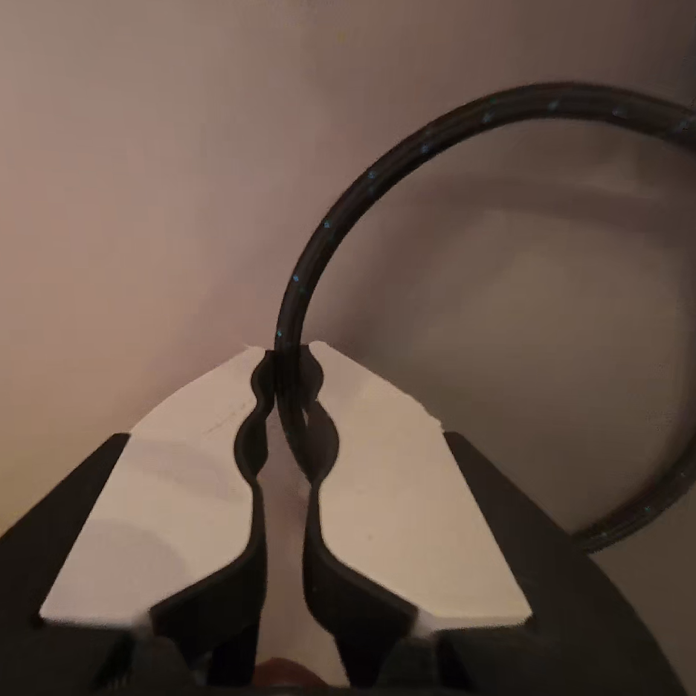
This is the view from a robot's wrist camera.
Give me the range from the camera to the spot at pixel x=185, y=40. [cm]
14.5 cm.
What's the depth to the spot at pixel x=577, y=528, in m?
0.158 m.
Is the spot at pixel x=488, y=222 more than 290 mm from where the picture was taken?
Nope.
